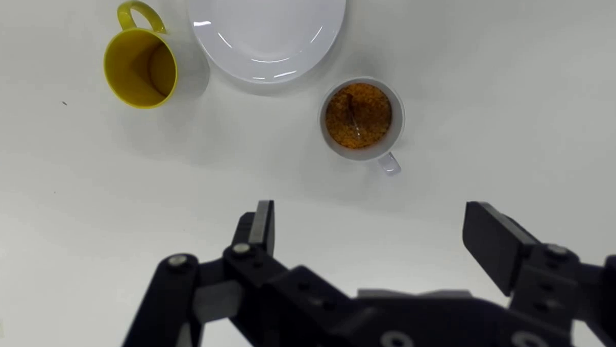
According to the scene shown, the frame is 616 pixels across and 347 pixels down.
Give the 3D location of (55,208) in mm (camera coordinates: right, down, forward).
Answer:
(-379, 53, 517)

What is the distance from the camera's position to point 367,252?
498mm

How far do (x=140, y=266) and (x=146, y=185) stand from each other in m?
0.133

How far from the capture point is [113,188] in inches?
19.76

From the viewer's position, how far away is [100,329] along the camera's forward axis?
56.8 centimetres

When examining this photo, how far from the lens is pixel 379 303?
0.275 feet

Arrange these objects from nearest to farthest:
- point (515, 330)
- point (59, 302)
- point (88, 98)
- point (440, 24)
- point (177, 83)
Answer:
point (515, 330)
point (177, 83)
point (440, 24)
point (88, 98)
point (59, 302)

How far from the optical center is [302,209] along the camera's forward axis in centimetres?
48.8

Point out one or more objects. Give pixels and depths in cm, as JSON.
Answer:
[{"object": "white plate", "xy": [268, 31], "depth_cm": 42.9}]

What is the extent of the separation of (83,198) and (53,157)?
7.0 cm

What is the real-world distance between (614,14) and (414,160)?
0.270 m

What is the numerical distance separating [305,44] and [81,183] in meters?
0.379

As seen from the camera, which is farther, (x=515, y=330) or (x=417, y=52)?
(x=417, y=52)

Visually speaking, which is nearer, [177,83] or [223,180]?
[177,83]

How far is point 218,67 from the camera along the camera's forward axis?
447 millimetres

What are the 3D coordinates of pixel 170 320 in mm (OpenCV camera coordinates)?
(-32, 34, 81)

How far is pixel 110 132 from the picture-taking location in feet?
1.574

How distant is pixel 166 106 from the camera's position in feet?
1.525
